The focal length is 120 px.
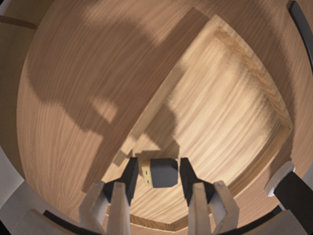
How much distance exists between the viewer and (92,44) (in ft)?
0.26

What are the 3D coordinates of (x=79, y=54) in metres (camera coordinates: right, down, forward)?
(-0.070, -0.055, 0.081)

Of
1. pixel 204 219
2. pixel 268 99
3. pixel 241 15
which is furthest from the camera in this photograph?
pixel 268 99

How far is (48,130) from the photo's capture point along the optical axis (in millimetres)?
106

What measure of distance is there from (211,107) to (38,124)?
203 mm

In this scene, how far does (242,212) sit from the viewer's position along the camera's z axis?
6.92 inches

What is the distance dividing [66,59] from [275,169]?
0.35 metres

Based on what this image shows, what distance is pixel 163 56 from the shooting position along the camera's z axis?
0.08m

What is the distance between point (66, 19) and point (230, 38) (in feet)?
0.50

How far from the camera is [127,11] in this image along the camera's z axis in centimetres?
7.0

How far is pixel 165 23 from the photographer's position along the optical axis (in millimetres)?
74

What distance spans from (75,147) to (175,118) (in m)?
0.11

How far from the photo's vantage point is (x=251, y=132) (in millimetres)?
100

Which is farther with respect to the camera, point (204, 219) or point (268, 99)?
point (268, 99)

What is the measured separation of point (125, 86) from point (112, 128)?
0.04 meters

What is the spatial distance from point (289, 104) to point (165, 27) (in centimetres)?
18.8

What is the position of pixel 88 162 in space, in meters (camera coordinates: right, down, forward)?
(-0.079, 0.052, 0.117)

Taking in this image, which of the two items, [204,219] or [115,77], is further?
[115,77]

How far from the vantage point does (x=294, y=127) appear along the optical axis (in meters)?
0.10

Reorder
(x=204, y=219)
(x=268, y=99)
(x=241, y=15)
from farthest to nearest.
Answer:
(x=268, y=99) > (x=241, y=15) > (x=204, y=219)

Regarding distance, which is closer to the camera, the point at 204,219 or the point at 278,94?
the point at 204,219

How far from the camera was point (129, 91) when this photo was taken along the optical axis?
0.301 ft

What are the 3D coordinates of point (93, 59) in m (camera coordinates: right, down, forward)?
(-0.054, -0.048, 0.083)
